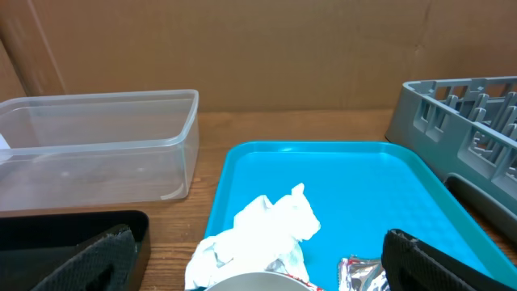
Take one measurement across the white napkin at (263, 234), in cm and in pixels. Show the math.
True size: about 11.2 cm
Edge pixels: (203, 239), (317, 231)
Size in the image = sqrt((317 - 203)^2 + (239 - 231)^2) = 114 px
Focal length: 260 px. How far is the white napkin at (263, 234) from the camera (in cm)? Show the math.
Depth = focal length * true size / size in the image = 260 * 11.2 / 114 = 25.5 cm
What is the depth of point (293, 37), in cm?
54.9
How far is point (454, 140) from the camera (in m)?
0.35
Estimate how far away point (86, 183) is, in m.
0.33
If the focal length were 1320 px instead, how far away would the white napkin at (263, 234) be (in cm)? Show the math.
Depth = focal length * true size / size in the image = 1320 * 11.2 / 114 = 129.7 cm
